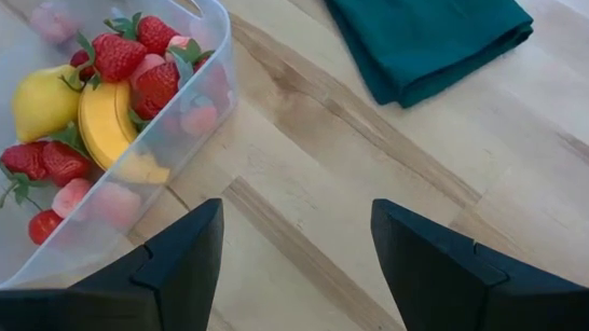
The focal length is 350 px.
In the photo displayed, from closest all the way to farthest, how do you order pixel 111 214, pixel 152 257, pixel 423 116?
pixel 152 257, pixel 111 214, pixel 423 116

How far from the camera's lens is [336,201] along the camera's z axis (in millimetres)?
247

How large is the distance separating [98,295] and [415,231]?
0.068m

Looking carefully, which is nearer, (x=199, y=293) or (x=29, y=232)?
(x=199, y=293)

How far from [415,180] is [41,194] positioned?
10.84 inches

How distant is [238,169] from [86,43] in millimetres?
135

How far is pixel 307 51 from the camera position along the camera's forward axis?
27.7 cm

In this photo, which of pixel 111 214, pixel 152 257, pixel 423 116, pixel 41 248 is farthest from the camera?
pixel 423 116

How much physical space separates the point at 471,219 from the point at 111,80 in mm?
258

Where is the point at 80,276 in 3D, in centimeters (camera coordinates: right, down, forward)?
(-15.1, 7.8, 24.0)

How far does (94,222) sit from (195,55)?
12.9cm

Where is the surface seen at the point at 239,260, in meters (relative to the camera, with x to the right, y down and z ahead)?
(-0.037, 0.064, 0.239)

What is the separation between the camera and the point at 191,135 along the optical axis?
9.32 inches

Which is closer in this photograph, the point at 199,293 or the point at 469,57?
the point at 199,293

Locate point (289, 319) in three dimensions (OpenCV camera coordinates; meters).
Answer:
(-0.003, 0.099, 0.229)

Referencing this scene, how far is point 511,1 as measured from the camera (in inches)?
10.28

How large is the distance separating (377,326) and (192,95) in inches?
7.15

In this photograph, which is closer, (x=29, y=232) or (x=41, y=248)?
(x=41, y=248)

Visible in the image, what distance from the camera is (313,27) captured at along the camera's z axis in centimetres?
28.2

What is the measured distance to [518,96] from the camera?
0.855 ft

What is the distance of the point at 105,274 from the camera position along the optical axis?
0.198 ft

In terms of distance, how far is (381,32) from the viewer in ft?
0.873

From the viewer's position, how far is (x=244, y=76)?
27.3cm
